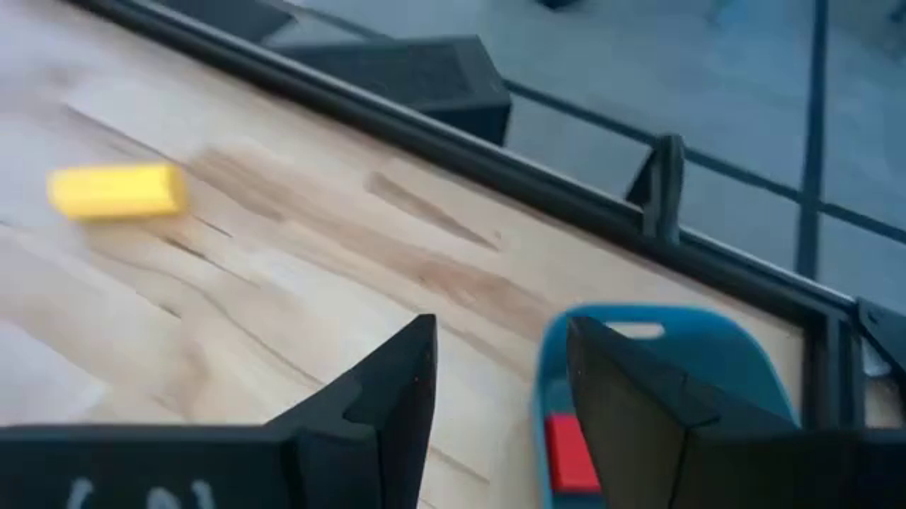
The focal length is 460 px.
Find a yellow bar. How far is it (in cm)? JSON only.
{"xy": [130, 190], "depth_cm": 27.0}
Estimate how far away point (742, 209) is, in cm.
156.9
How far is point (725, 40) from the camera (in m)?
2.299
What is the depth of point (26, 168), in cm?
30.3
